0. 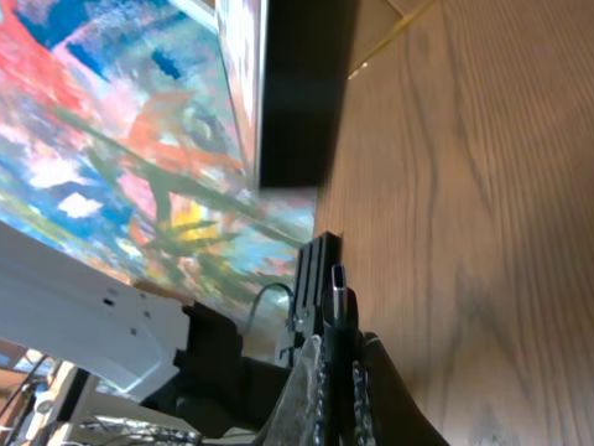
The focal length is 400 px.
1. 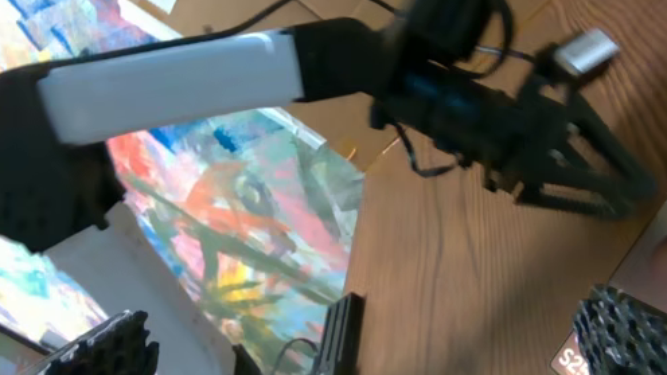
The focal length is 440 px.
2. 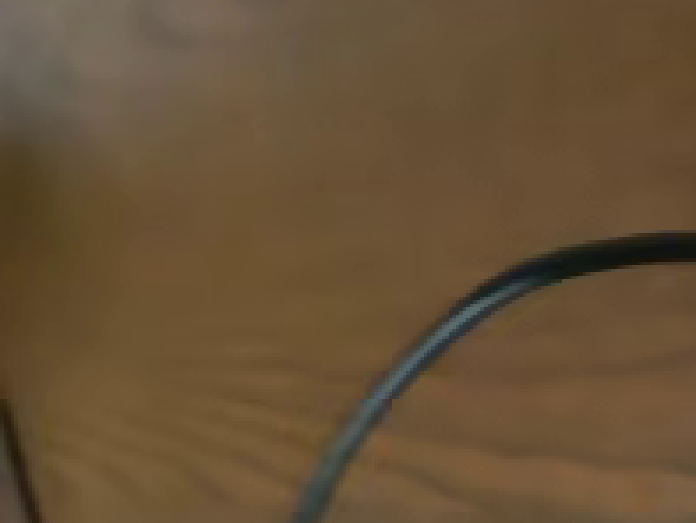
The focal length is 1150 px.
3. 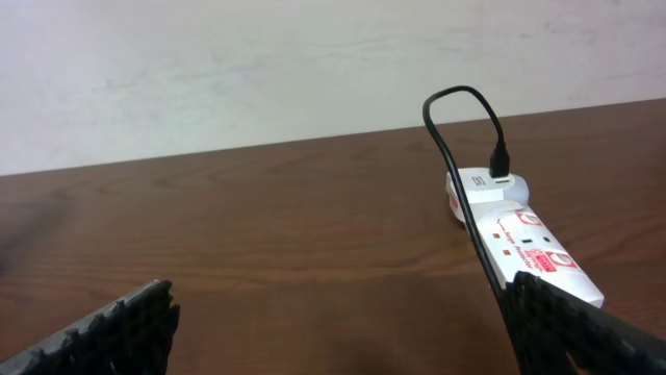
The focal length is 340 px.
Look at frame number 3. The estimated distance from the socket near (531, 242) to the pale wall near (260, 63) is 46.8 cm.
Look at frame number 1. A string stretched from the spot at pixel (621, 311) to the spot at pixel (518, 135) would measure 22.8 cm.
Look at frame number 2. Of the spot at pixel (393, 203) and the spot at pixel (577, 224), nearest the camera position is the spot at pixel (577, 224).
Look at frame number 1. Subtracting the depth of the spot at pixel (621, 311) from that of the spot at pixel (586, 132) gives 20.7 cm.
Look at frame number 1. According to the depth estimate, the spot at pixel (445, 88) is 31.8 cm from the camera.
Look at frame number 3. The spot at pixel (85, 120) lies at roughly 62.0 cm from the camera.
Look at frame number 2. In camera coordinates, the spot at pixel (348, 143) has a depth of 48.3 cm.
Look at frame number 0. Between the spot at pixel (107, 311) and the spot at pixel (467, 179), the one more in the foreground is the spot at pixel (107, 311).
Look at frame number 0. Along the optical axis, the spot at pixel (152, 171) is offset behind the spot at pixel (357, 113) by 40.5 cm.
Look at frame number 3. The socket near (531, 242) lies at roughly 29.6 cm from the camera.
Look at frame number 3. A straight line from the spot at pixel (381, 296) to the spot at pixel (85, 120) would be 63.2 cm long.
